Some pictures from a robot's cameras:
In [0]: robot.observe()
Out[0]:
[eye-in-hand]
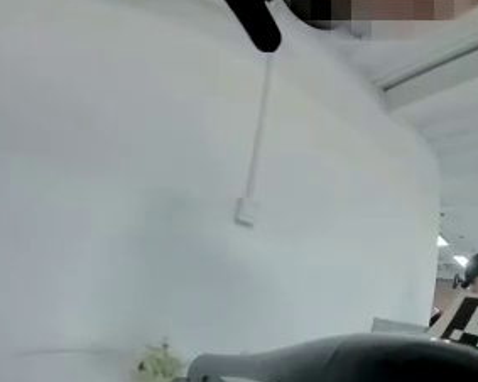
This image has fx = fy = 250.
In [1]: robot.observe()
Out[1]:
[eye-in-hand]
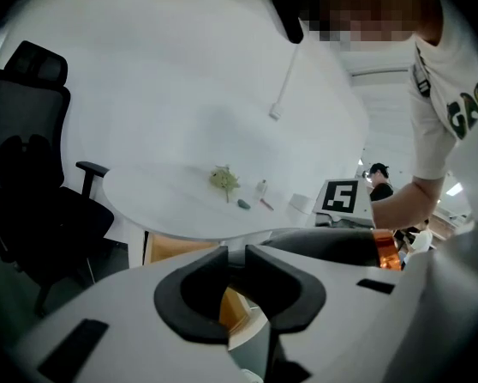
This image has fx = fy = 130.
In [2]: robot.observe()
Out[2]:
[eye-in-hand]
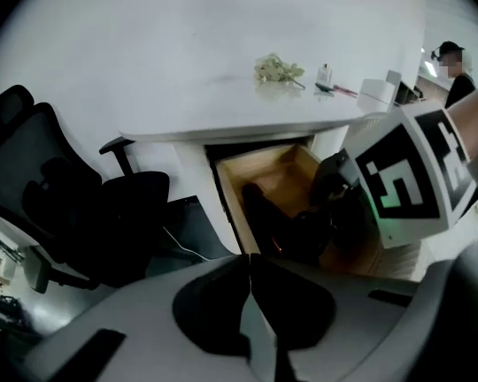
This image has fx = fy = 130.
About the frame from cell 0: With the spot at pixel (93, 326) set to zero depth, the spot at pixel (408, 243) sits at 0.95 metres.
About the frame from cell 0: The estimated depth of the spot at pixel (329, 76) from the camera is 1.42 metres.
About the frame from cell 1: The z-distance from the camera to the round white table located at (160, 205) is 0.27 metres.
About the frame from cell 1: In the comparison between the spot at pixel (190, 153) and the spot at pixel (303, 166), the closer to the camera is the spot at pixel (190, 153).
